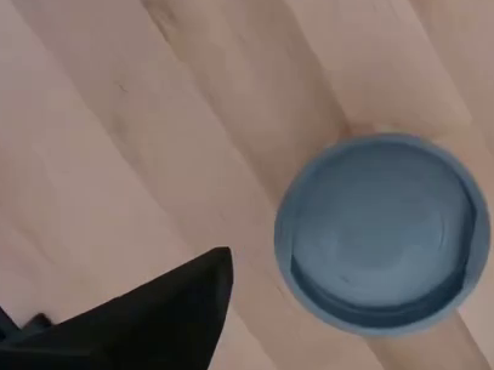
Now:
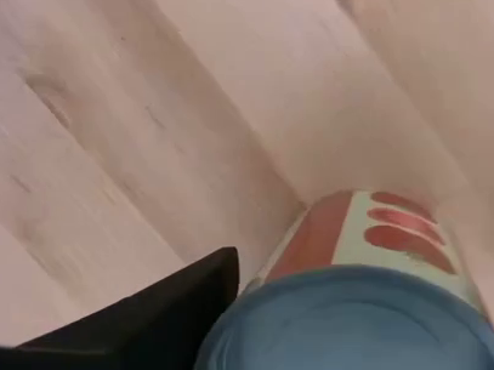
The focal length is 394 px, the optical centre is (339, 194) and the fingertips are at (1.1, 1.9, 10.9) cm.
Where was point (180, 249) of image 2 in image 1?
[245, 150]
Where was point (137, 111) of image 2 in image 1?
[233, 39]
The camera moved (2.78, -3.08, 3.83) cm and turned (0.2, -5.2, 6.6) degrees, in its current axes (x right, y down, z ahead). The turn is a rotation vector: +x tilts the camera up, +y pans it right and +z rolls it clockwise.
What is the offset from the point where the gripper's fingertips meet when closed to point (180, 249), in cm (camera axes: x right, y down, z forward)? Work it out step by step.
Same point in image 1: (245, 150)
Lens distortion: small
With the camera's turn undone = (245, 150) rotated by (-0.2, 5.2, -6.6) degrees = (278, 161)
Parallax in x = 278 - 180 = 98 px
Pixels from centre = 278 - 339 = -61 px
Depth = (focal length × move right - pixels from centre × move ahead) / parallax = (394 × 2.78 - (-61) × 3.83) / 98 = (1095.32 - (-233.63)) / 98 = 1328.95 / 98 = 13.6 cm
Right of the camera = (x - centre x) × depth / focal length = (180 - 339) × 13.6 / 394 = -5.5 cm
Down from the camera = (y - centre y) × depth / focal length = (249 - 194) × 13.6 / 394 = 1.9 cm
Offset = (right, down, depth) - fingertips = (-5.5, 1.9, 13.6) - (1.1, 1.9, 10.9) = (-6.6, 0.0, 2.7) cm
If I closed now, would that point be between the fingertips? no
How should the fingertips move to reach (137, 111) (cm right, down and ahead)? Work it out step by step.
Same point in image 1: (233, 39)
Lens distortion: small
With the camera's turn undone = (233, 39) rotated by (-0.2, 5.2, -6.6) degrees = (254, 55)
Parallax in x = 254 - 137 = 117 px
Pixels from centre = 254 - 339 = -85 px
Depth = (focal length × move right - pixels from centre × move ahead) / parallax = (394 × 2.78 - (-85) × 3.83) / 117 = (1095.32 - (-325.55)) / 117 = 1420.87 / 117 = 12.1 cm
Right of the camera = (x - centre x) × depth / focal length = (137 - 339) × 12.1 / 394 = -6.2 cm
Down from the camera = (y - centre y) × depth / focal length = (111 - 194) × 12.1 / 394 = -2.5 cm
Offset = (right, down, depth) - fingertips = (-6.2, -2.5, 12.1) - (1.1, 1.9, 10.9) = (-7.3, -4.4, 1.2) cm
If I closed now, would that point be between the fingertips? no
